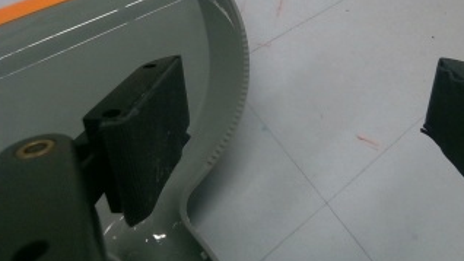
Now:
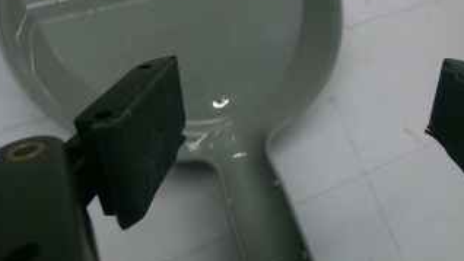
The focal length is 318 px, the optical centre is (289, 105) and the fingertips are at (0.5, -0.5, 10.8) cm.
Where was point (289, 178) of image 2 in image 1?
[234, 239]
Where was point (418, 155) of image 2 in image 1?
[380, 163]
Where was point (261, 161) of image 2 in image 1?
[183, 234]
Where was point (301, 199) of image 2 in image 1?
[256, 259]
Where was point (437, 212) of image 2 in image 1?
[422, 223]
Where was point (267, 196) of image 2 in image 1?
out of view
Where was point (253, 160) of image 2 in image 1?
[174, 236]
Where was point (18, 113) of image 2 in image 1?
out of view
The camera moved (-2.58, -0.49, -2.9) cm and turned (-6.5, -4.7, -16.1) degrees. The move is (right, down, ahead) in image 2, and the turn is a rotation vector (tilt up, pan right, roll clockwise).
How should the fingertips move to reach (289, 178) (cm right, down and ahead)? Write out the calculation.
Match in image 1: (234, 239)
Lens distortion: small
Corrected for the turn = (234, 239) rotated by (6.5, 4.7, 16.1) degrees = (234, 182)
Shift in x = 234 − 289 = -55 px
Pixels from centre = 234 − 289 = -55 px
Depth = (focal length × move right − pixels from centre × move ahead) ÷ shift = (318 × (-2.58) − (-55) × (-2.9)) ÷ (-55) = (-820.44 − 159.5) ÷ (-55) = -979.94 ÷ (-55) = 17.8 cm
Right of the camera = (x − centre x) × depth ÷ focal length = (289 − 289) × 17.8 ÷ 318 = 0.0 cm
Down from the camera = (y − centre y) × depth ÷ focal length = (178 − 105) × 17.8 ÷ 318 = 4.1 cm
Offset = (right, down, depth) − fingertips = (0.0, 4.1, 17.8) − (0.5, -0.5, 10.8) = (-0.5, 4.6, 7.0) cm
Would closing now pinch that exact spot? no
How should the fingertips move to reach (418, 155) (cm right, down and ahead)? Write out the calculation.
Match in image 1: (380, 163)
Lens distortion: small
Corrected for the turn = (380, 163) rotated by (6.5, 4.7, 16.1) degrees = (392, 154)
Shift in x = 392 − 418 = -26 px
Pixels from centre = 392 − 289 = 103 px
Depth = (focal length × move right − pixels from centre × move ahead) ÷ shift = (318 × (-2.58) − 103 × (-2.9)) ÷ (-26) = (-820.44 − (-298.7)) ÷ (-26) = -521.74 ÷ (-26) = 20.1 cm
Right of the camera = (x − centre x) × depth ÷ focal length = (418 − 289) × 20.1 ÷ 318 = 8.2 cm
Down from the camera = (y − centre y) × depth ÷ focal length = (155 − 105) × 20.1 ÷ 318 = 3.2 cm
Offset = (right, down, depth) − fingertips = (8.2, 3.2, 20.1) − (0.5, -0.5, 10.8) = (7.7, 3.7, 9.3) cm
Would closing now pinch that exact spot? no
